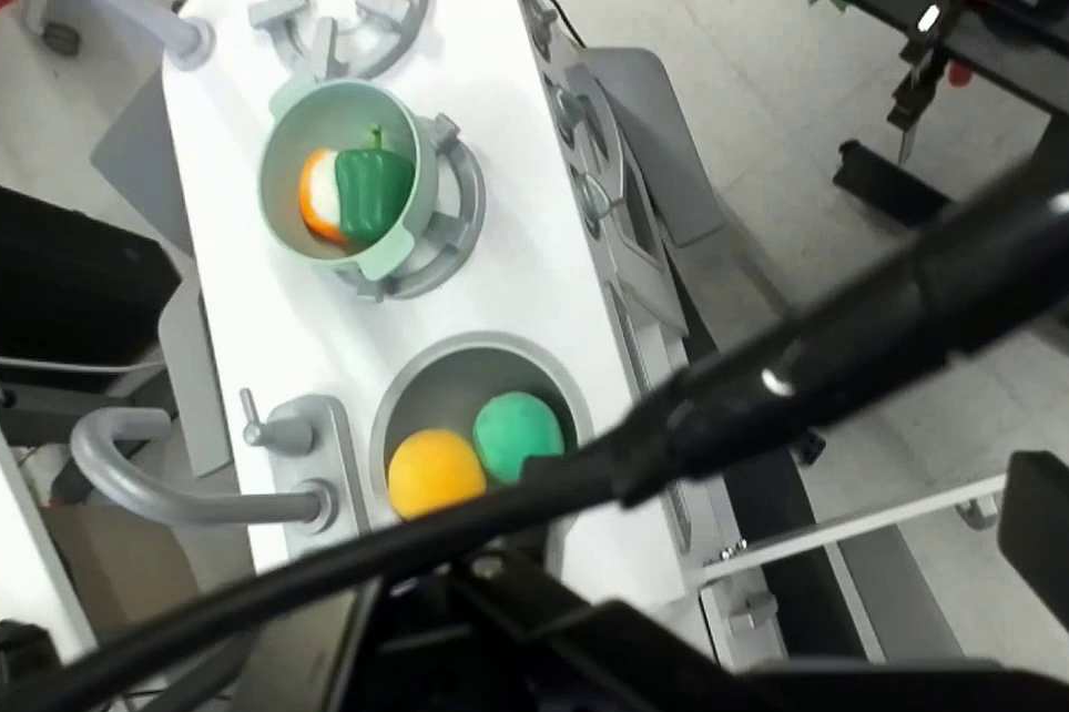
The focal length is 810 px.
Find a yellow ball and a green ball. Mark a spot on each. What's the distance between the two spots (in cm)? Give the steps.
Yellow ball: pixel (436, 480), depth ≈ 54.0 cm
Green ball: pixel (515, 425), depth ≈ 55.2 cm
Gap in the image plane ≈ 6.2 cm
Depth gap = 55.2 − 54.0 = 1.2 cm
Distance = √(gap in the image plane² + depth gap²) = √(6.2² + 1.2²) = 6.3 cm
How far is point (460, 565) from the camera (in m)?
0.116
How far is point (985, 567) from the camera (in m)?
1.288
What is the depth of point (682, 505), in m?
0.569
